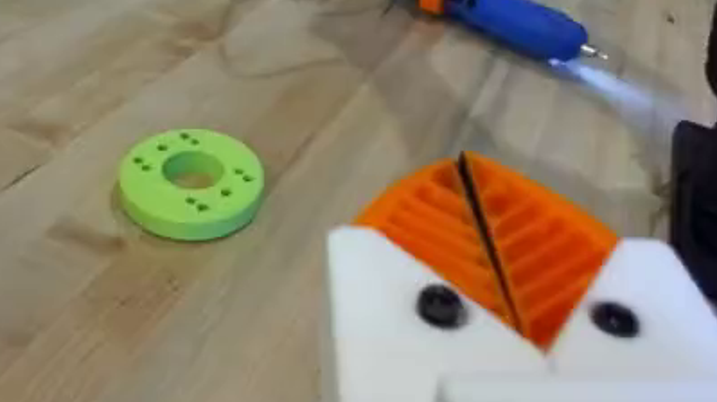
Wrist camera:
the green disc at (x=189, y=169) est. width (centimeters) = 8.5
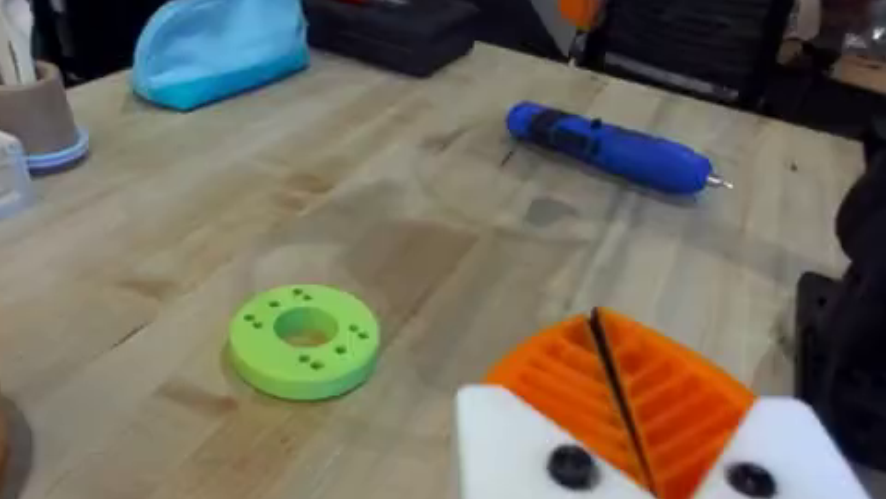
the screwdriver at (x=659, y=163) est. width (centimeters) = 4.3
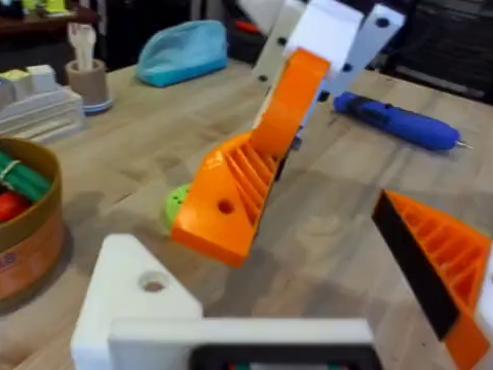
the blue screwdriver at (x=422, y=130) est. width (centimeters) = 4.4
